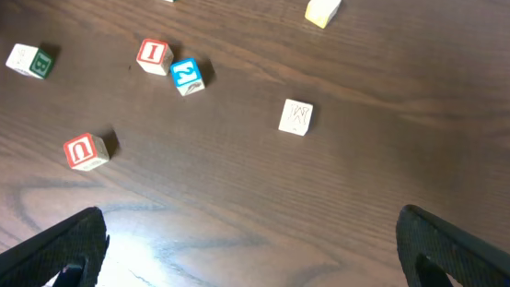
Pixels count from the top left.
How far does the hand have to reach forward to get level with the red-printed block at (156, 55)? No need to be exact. ~11 inches
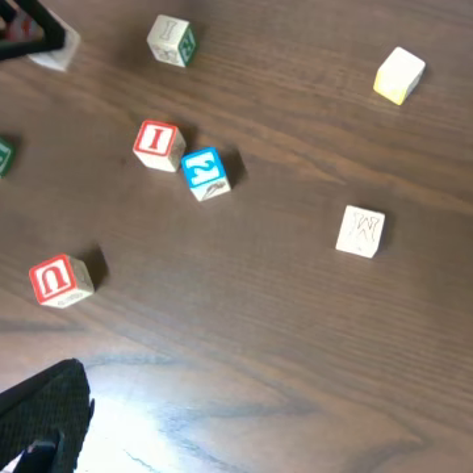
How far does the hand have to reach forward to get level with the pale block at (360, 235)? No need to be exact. ~9 inches
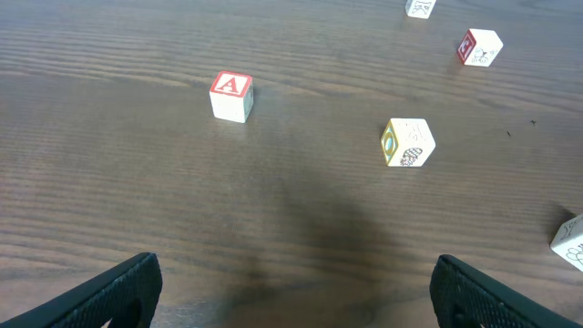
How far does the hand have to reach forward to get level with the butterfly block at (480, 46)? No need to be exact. ~11 inches
